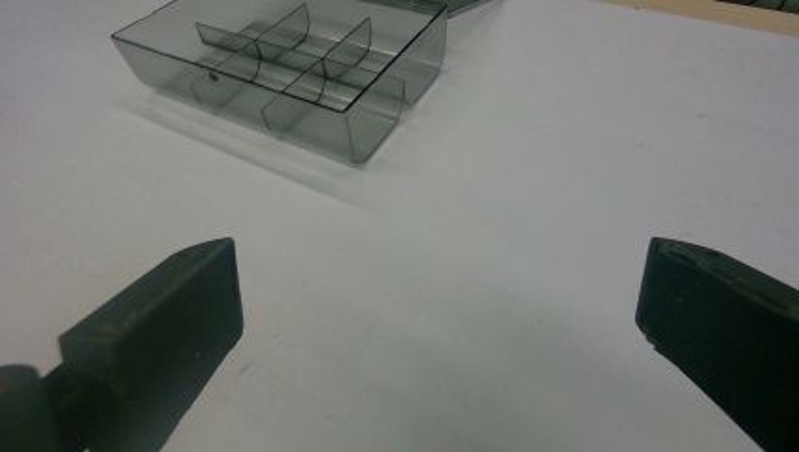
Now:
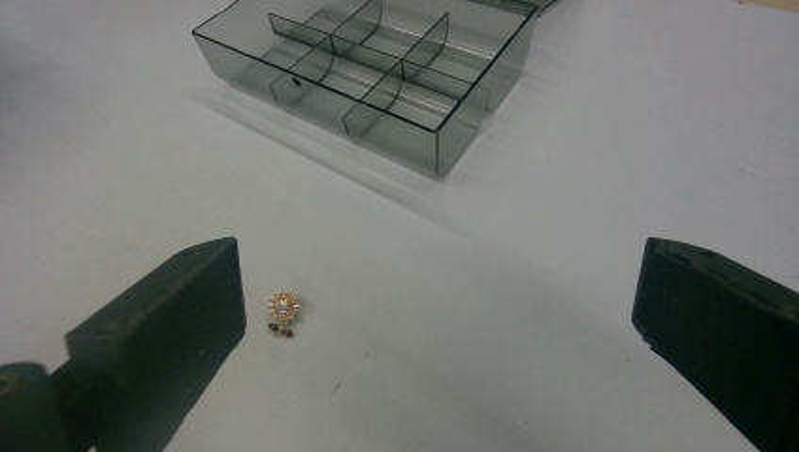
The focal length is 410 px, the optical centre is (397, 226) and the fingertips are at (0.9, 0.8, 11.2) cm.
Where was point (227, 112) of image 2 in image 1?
[151, 116]
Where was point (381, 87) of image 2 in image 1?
[302, 85]
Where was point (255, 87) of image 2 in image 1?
[180, 91]
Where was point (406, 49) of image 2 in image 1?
[327, 50]
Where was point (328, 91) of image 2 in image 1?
[245, 83]
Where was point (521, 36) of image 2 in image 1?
[430, 33]
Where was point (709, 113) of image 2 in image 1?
[611, 100]
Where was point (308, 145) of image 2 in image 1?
[233, 144]
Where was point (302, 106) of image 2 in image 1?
[228, 108]
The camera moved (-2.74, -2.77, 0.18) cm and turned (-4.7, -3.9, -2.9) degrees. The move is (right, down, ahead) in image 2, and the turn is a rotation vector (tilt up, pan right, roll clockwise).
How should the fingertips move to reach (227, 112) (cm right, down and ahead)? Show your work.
Same point in image 1: (151, 116)
Lens distortion: small
Without the rotation = (151, 116) rotated by (4.7, 3.9, 2.9) degrees = (188, 72)
Disparity in y = 72 - 112 = -40 px
Pixels from centre = 72 - 226 = -154 px
Depth = (focal length · move down - pixels from centre · move ahead) / disparity = (410 · (-2.77) - (-154) · 0.18) / (-40) = (-1135.7 - (-27.72)) / (-40) = -1107.98 / (-40) = 27.7 cm
Right of the camera = (x - centre x) · depth / focal length = (227 - 397) · 27.7 / 410 = -11.5 cm
Down from the camera = (y - centre y) · depth / focal length = (112 - 226) · 27.7 / 410 = -7.7 cm
From the fingertips = (right, down, depth) - fingertips = (-11.5, -7.7, 27.7) - (0.9, 0.8, 11.2) = (-12.4, -8.5, 16.5) cm
Would closing now pinch that exact spot? no
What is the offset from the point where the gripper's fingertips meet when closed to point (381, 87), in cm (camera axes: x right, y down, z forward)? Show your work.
Same point in image 1: (302, 85)
Lens distortion: small
Without the rotation = (302, 85) rotated by (4.7, 3.9, 2.9) degrees = (337, 44)
Disparity in x = 337 - 381 = -44 px
Pixels from centre = 337 - 397 = -60 px
Depth = (focal length · move right - pixels from centre · move ahead) / disparity = (410 · (-2.74) - (-60) · 0.18) / (-44) = (-1123.4 - (-10.8)) / (-44) = -1112.6 / (-44) = 25.3 cm
Right of the camera = (x - centre x) · depth / focal length = (381 - 397) · 25.3 / 410 = -1.0 cm
Down from the camera = (y - centre y) · depth / focal length = (87 - 226) · 25.3 / 410 = -8.6 cm
From the fingertips = (right, down, depth) - fingertips = (-1.0, -8.6, 25.3) - (0.9, 0.8, 11.2) = (-1.9, -9.4, 14.1) cm
Would closing now pinch that exact spot? no
